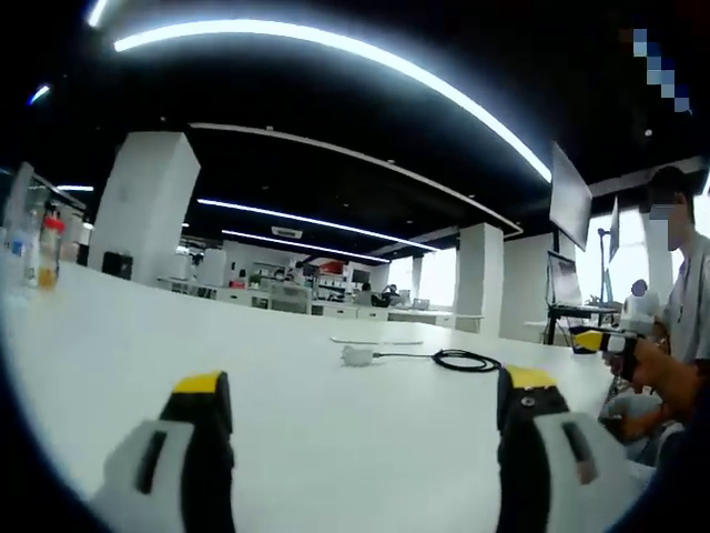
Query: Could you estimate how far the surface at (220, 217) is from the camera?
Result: 531.9 centimetres.
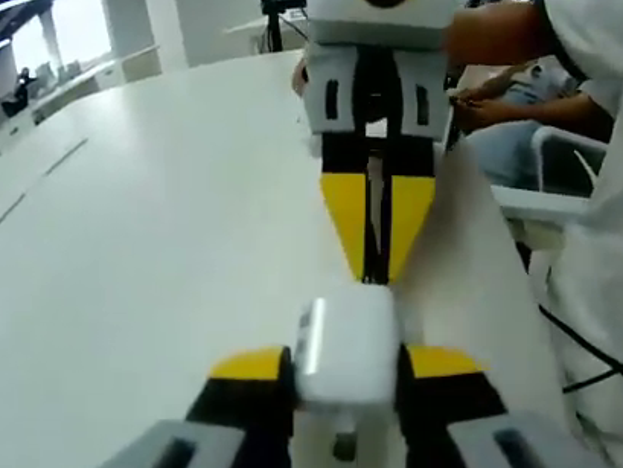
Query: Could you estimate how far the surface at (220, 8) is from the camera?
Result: 417.7 centimetres.
